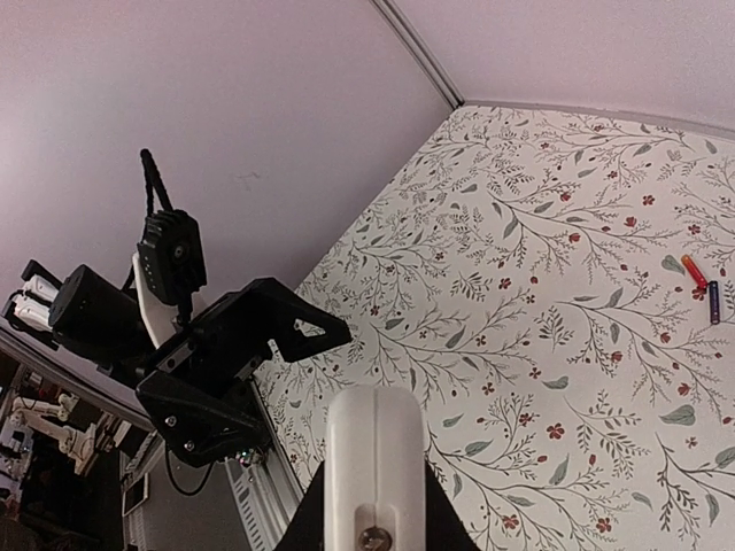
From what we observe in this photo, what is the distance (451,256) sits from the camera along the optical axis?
0.553 meters

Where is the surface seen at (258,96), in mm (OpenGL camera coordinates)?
(-206, 330, -663)

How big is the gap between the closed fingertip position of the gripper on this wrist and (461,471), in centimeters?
32.1

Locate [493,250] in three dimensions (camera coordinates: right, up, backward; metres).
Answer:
(0.166, 0.031, -0.509)

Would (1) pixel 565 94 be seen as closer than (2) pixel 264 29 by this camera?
Yes

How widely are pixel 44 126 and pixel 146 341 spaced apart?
545 millimetres

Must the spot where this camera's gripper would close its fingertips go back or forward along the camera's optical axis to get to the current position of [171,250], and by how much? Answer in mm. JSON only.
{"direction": "forward", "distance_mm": 113}

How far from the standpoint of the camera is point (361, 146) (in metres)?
0.791

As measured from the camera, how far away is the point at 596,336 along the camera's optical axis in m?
0.349

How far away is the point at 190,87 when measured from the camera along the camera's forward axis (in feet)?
1.957

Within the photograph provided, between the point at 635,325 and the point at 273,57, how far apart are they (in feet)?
2.334

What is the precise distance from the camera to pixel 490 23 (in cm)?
55.3

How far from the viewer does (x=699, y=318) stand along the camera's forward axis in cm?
28.0

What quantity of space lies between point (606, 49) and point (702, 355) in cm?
42.8

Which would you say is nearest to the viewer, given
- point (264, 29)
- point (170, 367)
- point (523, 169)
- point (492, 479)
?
point (170, 367)

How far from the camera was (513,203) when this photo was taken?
532mm

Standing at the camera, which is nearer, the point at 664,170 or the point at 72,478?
the point at 664,170

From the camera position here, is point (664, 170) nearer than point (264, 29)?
Yes

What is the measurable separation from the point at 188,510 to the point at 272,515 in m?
0.250

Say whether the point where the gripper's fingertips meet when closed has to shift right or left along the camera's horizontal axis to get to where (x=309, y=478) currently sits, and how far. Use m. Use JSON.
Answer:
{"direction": "left", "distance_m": 0.082}

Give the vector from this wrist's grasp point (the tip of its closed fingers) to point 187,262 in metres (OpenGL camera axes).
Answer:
(-0.111, 0.060, -0.127)

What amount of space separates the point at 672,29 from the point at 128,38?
32.32 inches

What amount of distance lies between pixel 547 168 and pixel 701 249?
0.873 feet

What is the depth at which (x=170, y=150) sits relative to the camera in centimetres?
62.1

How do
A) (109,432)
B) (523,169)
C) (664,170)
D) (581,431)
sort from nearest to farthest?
(581,431)
(664,170)
(523,169)
(109,432)

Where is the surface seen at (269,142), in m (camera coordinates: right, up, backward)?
(-0.190, 0.249, -0.703)

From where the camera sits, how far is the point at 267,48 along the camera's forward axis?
63.3 centimetres
